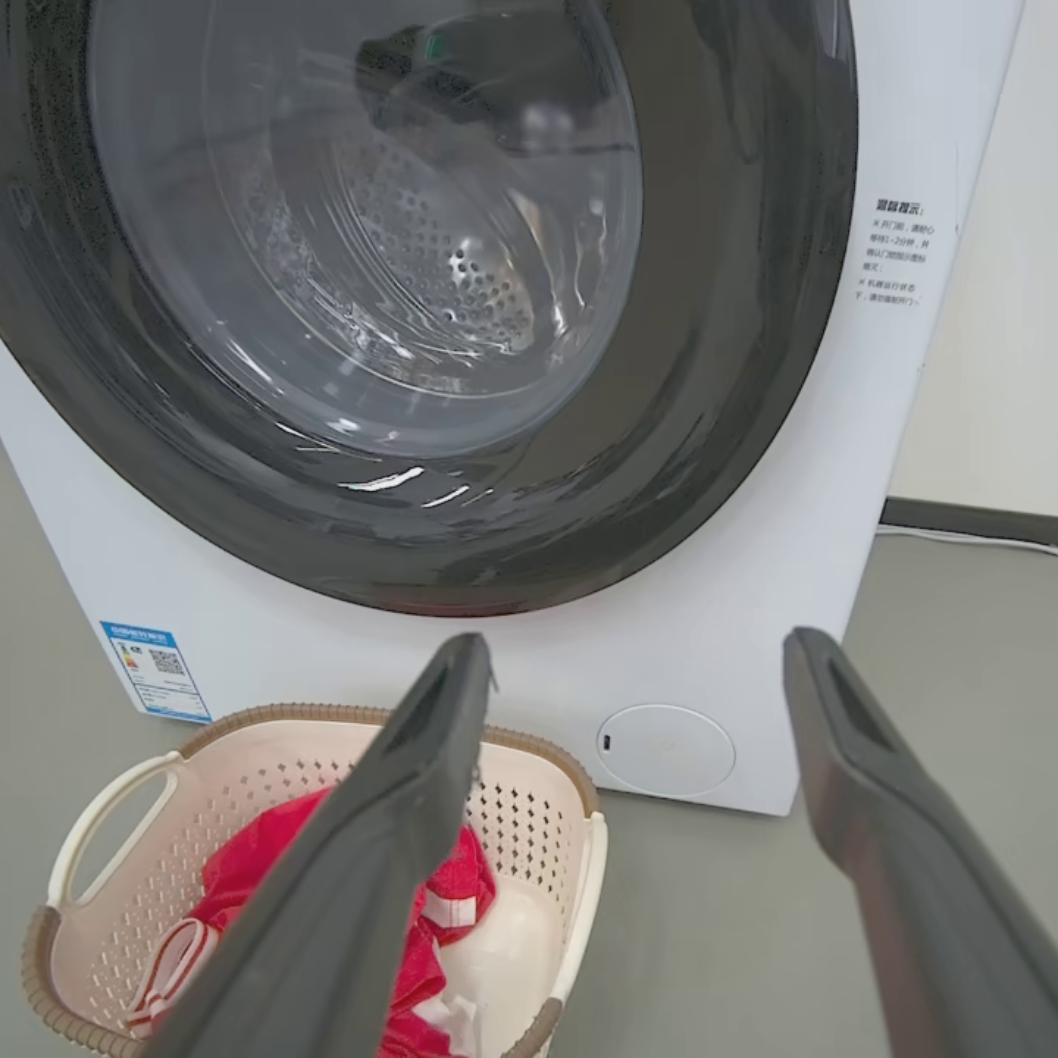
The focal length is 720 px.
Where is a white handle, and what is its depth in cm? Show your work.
Location: (601, 835)
Edge pixels: (561, 1002), (603, 817)
Size in pixels = √((603 - 561)² + (1002 - 817)²) = 190 px
Real size ≈ 10.5 cm
Distance from the camera = focal length × real size / size in pixels = 720 × 10.5 / 190 = 39.8 cm
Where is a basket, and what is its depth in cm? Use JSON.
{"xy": [268, 754], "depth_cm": 51.9}
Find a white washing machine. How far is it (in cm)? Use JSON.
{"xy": [457, 276], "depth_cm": 44.0}
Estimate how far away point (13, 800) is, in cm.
64.1
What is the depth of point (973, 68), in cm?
30.4
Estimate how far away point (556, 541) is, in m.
0.45
